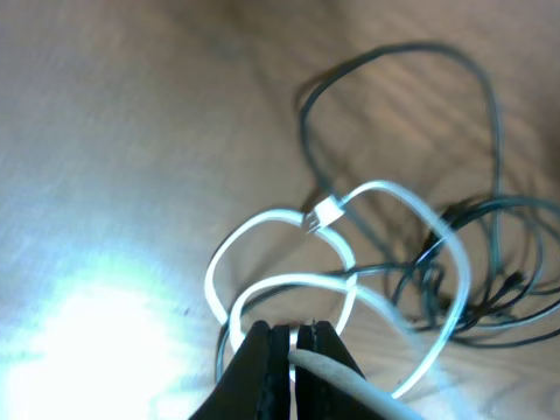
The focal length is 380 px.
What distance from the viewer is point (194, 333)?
242 millimetres

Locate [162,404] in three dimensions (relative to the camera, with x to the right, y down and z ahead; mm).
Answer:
(-76, 125, 245)

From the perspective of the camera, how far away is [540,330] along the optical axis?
14.72 inches

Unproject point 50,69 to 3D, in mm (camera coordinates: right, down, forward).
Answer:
(-111, -68, 186)

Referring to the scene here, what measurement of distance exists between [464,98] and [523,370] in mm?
291

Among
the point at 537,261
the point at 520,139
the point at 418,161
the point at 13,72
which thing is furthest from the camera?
the point at 537,261

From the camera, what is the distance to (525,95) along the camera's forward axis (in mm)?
298

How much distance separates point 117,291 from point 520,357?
384 millimetres

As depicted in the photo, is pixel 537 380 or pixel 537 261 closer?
pixel 537 261

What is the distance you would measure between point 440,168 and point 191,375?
0.229 metres

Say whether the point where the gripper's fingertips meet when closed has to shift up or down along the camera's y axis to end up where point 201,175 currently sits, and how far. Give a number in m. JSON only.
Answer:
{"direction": "up", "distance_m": 0.054}

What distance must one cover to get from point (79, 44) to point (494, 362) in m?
0.418

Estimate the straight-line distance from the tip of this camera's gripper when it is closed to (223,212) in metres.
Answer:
0.145

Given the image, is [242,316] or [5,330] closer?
[5,330]

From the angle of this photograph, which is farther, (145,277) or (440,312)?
(440,312)

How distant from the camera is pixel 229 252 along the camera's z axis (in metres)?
0.239

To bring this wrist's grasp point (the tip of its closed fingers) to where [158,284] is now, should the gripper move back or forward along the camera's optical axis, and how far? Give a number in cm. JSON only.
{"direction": "forward", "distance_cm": 13.2}

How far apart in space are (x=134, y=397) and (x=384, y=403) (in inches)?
8.90

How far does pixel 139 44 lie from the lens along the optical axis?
0.197 meters

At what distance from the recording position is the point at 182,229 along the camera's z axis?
22.5 centimetres

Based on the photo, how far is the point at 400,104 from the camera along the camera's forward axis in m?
0.258

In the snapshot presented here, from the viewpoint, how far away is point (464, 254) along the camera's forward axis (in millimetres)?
312

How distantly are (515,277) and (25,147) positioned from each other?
0.385 metres

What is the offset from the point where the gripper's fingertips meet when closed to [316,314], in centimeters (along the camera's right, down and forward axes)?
(2.4, 4.2, 17.7)

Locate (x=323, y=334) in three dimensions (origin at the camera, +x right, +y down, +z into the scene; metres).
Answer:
(0.010, 0.027, 0.083)

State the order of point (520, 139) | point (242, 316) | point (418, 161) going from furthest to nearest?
point (520, 139) > point (418, 161) > point (242, 316)

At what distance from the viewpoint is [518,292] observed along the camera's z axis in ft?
1.135
